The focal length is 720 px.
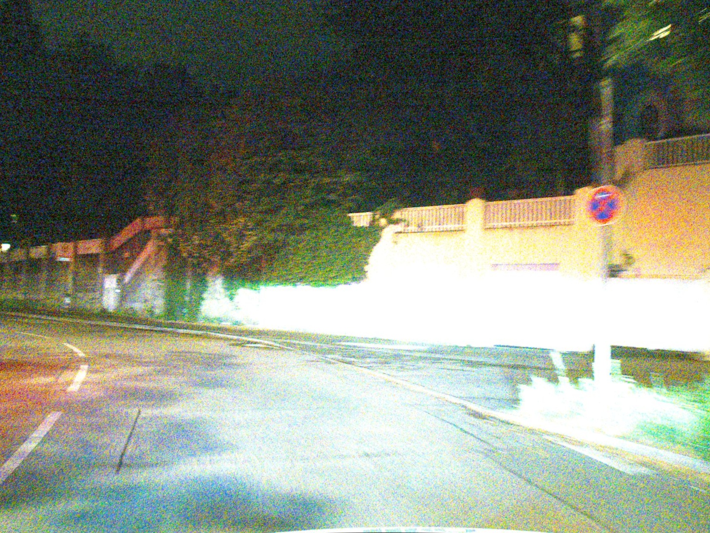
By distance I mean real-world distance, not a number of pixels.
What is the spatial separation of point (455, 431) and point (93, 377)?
6.27 metres

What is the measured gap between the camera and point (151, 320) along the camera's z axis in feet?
102

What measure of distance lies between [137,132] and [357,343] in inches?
909

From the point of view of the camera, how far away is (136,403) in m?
8.93

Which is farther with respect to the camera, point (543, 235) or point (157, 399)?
point (543, 235)

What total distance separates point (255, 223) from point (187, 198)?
612cm

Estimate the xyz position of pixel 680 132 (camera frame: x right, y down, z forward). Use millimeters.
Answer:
(10860, -4243, 23450)

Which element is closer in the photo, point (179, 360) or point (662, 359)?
point (179, 360)

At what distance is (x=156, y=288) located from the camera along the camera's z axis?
31.1 meters

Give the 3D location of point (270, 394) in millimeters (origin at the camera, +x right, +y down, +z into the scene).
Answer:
(-1166, 1672, 9924)

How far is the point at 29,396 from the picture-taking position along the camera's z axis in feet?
30.6

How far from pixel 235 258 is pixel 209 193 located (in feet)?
7.99

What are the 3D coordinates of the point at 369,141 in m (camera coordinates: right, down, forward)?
(0.48, -3.92, 23.53)

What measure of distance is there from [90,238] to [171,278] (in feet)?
51.5

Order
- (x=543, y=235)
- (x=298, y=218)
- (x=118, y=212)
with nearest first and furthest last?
1. (x=543, y=235)
2. (x=298, y=218)
3. (x=118, y=212)

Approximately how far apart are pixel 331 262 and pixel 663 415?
16.9 meters

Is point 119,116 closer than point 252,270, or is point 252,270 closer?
point 252,270

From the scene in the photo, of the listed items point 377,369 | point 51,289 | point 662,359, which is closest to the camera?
point 377,369

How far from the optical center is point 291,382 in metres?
11.3

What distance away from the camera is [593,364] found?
579 inches

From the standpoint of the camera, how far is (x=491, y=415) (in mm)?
8469

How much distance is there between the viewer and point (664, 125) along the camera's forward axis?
2410cm

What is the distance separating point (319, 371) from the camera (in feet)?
42.0
